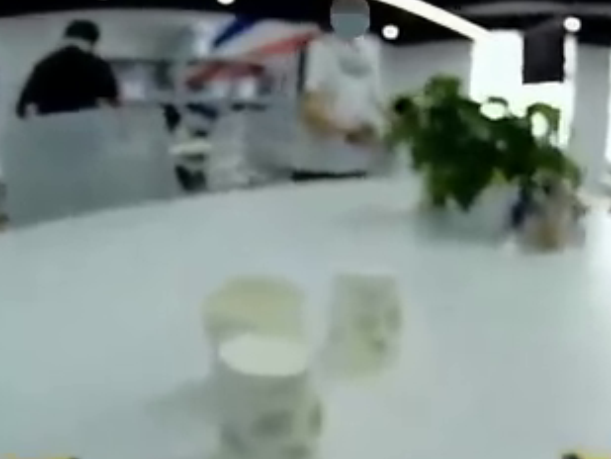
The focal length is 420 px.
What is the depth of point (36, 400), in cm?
27.9
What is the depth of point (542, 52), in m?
1.709
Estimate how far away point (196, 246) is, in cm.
65.7
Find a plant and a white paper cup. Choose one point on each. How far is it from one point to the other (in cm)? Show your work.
Plant: pixel (469, 147), depth ≈ 68.4 cm
White paper cup: pixel (362, 341), depth ≈ 33.8 cm
Difference across the image ≈ 37.4 cm
Depth difference = 68.4 - 33.8 = 34.6 cm
Total distance = √(difference across the image² + depth difference²) = √(37.4² + 34.6²) = 51.0 cm
